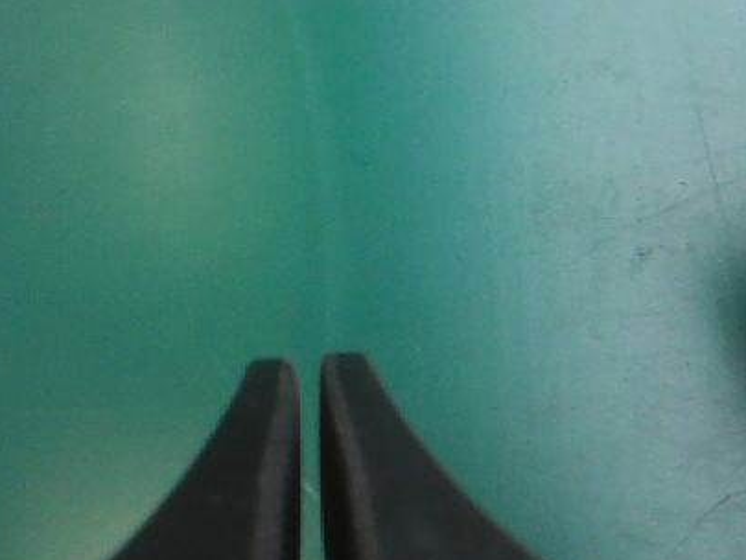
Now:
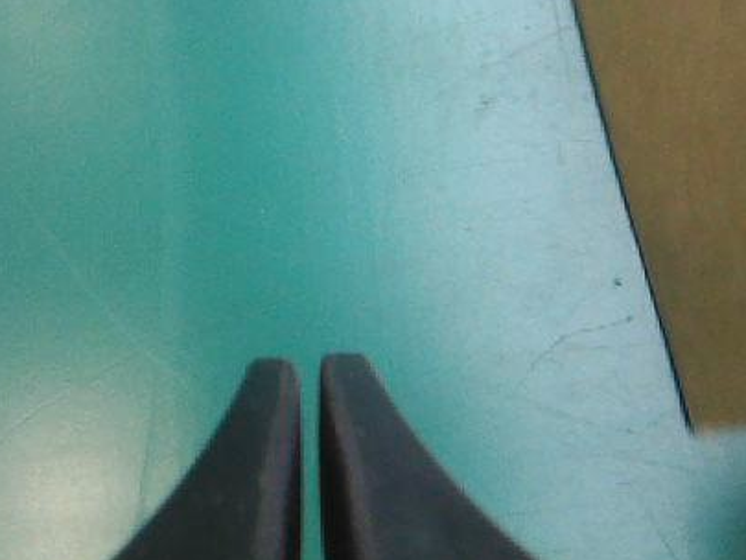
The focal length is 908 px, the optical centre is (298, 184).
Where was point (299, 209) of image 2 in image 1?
[455, 349]
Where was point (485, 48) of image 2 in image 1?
[640, 202]
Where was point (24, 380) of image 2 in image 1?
hidden
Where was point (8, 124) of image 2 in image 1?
[187, 257]
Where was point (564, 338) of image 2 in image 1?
[729, 498]
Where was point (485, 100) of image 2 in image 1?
[641, 252]
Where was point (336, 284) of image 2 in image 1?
[491, 427]
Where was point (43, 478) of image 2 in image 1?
out of view
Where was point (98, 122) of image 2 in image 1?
[268, 259]
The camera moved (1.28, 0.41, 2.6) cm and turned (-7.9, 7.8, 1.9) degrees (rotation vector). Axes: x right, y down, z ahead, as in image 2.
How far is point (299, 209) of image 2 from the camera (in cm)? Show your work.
In image 1: (455, 349)
Lens distortion: small
Without the rotation = (455, 349) rotated by (7.9, -7.8, -1.9) degrees = (331, 217)
Shift in x = 331 - 299 = 32 px
Pixels from centre = 331 - 298 = 33 px
Depth = (focal length * move right - pixels from centre * move ahead) / shift = (908 * 1.28 - 33 * 2.6) / 32 = (1162.24 - 85.8) / 32 = 1076.44 / 32 = 33.6 cm
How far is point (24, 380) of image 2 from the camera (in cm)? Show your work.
In image 1: hidden, so can't triangulate
Depth by eye: about 34.0 cm
